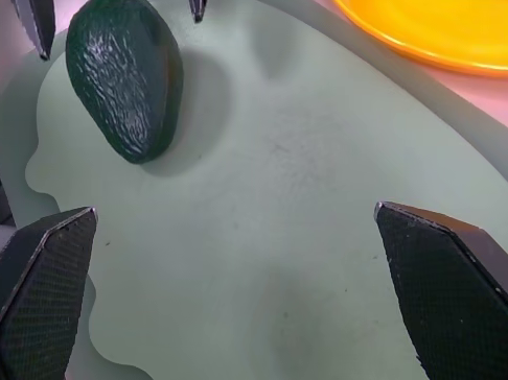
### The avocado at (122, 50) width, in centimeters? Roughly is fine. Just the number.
6

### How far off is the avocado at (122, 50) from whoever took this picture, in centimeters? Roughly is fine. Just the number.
19

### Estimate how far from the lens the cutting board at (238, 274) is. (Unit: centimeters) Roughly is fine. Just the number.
17

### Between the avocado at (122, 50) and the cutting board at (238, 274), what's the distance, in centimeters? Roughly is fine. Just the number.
12

